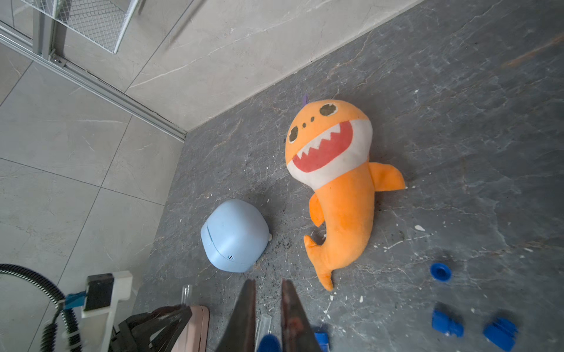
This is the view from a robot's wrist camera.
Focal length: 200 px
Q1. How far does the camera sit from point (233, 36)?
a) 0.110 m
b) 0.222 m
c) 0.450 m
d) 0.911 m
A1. c

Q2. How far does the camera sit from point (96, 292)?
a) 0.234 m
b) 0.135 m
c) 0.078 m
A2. a

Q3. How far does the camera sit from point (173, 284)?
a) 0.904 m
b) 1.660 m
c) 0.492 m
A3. c

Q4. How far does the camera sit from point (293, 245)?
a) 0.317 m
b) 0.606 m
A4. a

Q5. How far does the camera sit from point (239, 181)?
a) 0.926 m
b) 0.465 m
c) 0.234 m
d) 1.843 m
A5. b

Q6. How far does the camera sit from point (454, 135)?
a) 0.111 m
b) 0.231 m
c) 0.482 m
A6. b

